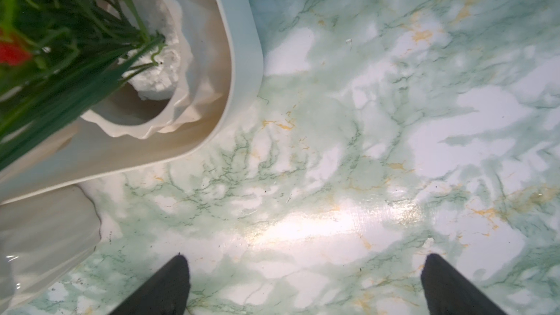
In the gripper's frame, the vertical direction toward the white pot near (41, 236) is down.
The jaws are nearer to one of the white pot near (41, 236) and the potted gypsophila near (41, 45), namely the potted gypsophila.
